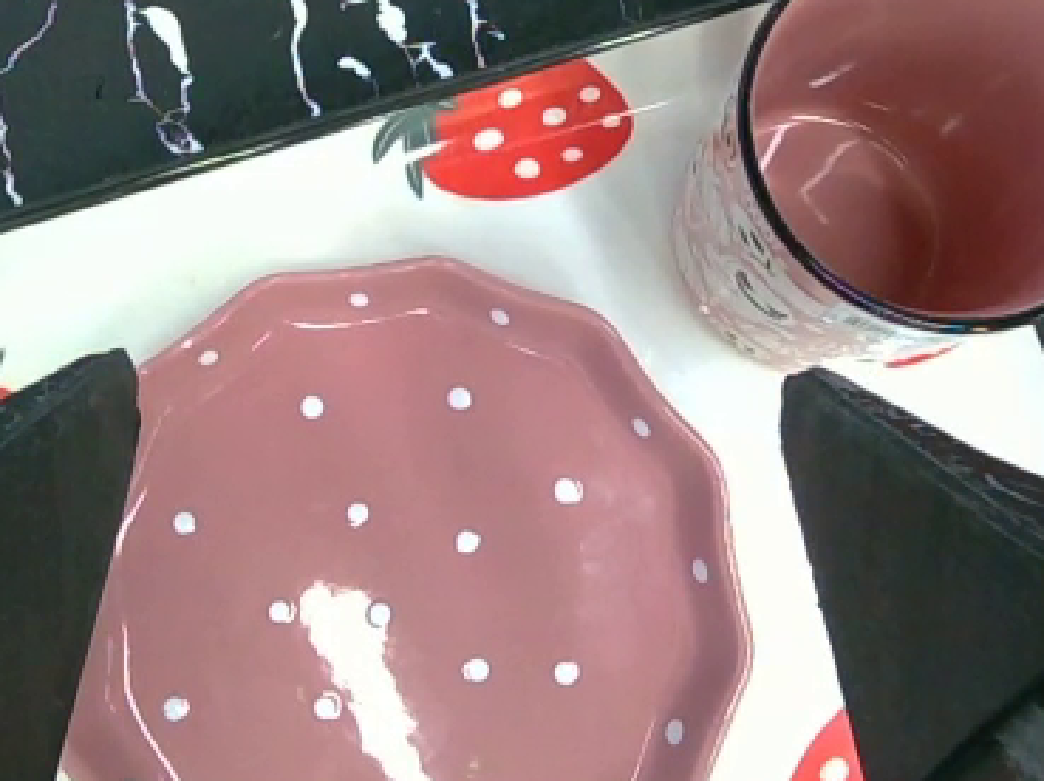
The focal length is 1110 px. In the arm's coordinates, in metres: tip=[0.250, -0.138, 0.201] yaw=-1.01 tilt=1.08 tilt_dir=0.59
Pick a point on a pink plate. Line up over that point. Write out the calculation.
Pink plate: at (414, 660)
Spot straight below the gripper: (500, 443)
Error right in the image ≈ -0.023 m
Error up in the image ≈ -0.061 m
Image right, in the arm's axes = (cos(yaw), sin(yaw)) = (cos(-1.01), sin(-1.01)) = (0.532, -0.847)
Image up, in the arm's axes = (-sin(yaw), cos(yaw)) = (0.847, 0.532)
Move = error right × image right + error up × image up = -0.023 × (0.532, -0.847) + (-0.061) × (0.847, 0.532) = (-0.064, -0.013) m
New position = tip + move = (0.250, -0.138) + (-0.064, -0.013) = (0.186, -0.151) m
Length of the move = √((-0.064)² + (-0.013)²) = 0.065 m
Lined up before the move (within 0.02 m)? 0.065 ≥ 0.02, so no
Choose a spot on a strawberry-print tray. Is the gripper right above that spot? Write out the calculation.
Strawberry-print tray: at (541, 176)
Spot straight below the gripper: (500, 443)
Error right in the image ≈ 0.012 m
Error up in the image ≈ 0.083 m
Image right, in the arm's axes = (cos(yaw), sin(yaw)) = (cos(-1.01), sin(-1.01)) = (0.532, -0.847)
Image up, in the arm's axes = (-sin(yaw), cos(yaw)) = (0.847, 0.532)
Move = error right × image right + error up × image up = 0.012 × (0.532, -0.847) + 0.083 × (0.847, 0.532) = (0.077, 0.034) m
New position = tip + move = (0.250, -0.138) + (0.077, 0.034) = (0.327, -0.104) m
Length of the move = √(0.077² + 0.034²) = 0.084 m
Lined up (within 0.02 m)? 0.084 ≥ 0.02, so no
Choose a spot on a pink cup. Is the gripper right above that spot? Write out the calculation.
Pink cup: at (923, 171)
Spot straight below the gripper: (500, 443)
Error right in the image ≈ 0.124 m
Error up in the image ≈ 0.079 m
Image right, in the arm's axes = (cos(yaw), sin(yaw)) = (cos(-1.01), sin(-1.01)) = (0.532, -0.847)
Image up, in the arm's axes = (-sin(yaw), cos(yaw)) = (0.847, 0.532)
Move = error right × image right + error up × image up = 0.124 × (0.532, -0.847) + 0.079 × (0.847, 0.532) = (0.133, -0.063) m
New position = tip + move = (0.250, -0.138) + (0.133, -0.063) = (0.383, -0.201) m
Length of the move = √(0.133² + (-0.063)²) = 0.147 m
Lined up (within 0.02 m)? 0.147 ≥ 0.02, so no
